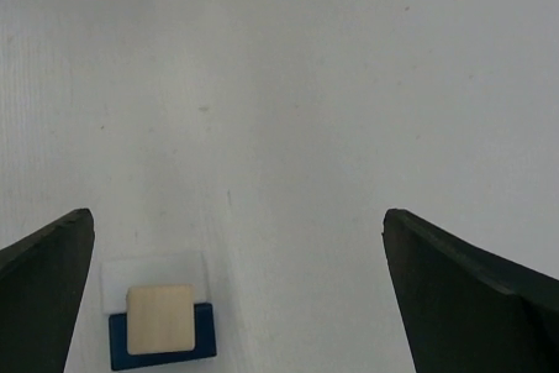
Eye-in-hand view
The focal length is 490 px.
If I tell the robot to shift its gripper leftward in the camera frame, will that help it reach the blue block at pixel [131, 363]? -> yes
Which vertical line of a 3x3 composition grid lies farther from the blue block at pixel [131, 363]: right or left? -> right
